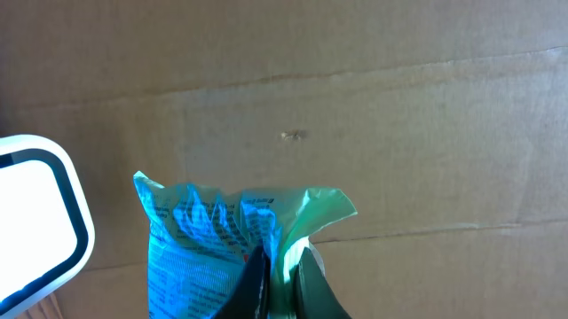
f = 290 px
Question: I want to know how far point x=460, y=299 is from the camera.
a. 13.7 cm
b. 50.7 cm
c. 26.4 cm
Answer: c

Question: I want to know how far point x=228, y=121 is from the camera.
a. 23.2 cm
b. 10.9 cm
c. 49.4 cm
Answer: a

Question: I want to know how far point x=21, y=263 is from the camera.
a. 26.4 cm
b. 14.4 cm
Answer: b

